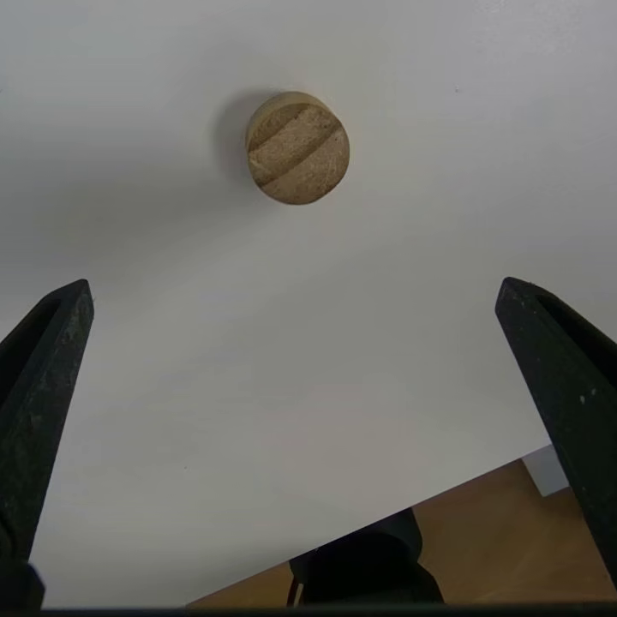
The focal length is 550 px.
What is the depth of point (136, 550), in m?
0.296
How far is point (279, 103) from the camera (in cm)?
16.9
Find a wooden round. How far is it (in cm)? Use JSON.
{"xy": [296, 138], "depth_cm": 17.0}
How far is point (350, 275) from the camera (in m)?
0.217
